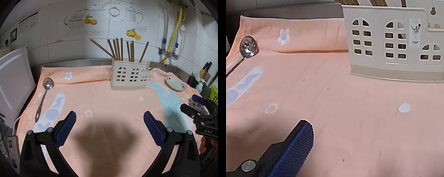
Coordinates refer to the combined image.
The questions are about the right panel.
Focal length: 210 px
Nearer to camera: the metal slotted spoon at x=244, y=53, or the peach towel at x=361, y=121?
The peach towel is closest.
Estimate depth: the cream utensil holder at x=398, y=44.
Its depth is about 33.6cm.
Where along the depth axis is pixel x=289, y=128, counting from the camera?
About 32.7cm from the camera.
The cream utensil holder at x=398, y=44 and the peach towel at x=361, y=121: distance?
About 14.4cm apart.
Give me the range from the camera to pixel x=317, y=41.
Estimated at 50.2cm.
